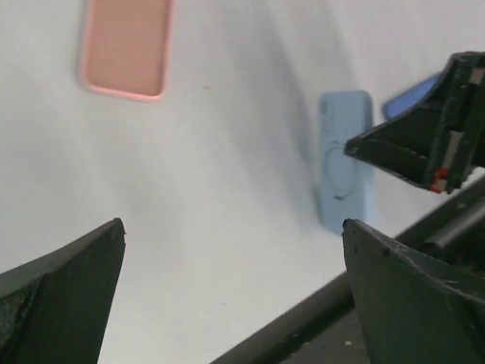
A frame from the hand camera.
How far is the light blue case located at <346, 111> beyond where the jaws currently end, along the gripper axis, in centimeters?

approximately 20.4 centimetres

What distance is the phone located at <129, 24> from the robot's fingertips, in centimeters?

approximately 27.7 centimetres

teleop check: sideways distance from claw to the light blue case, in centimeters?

11.0 centimetres right

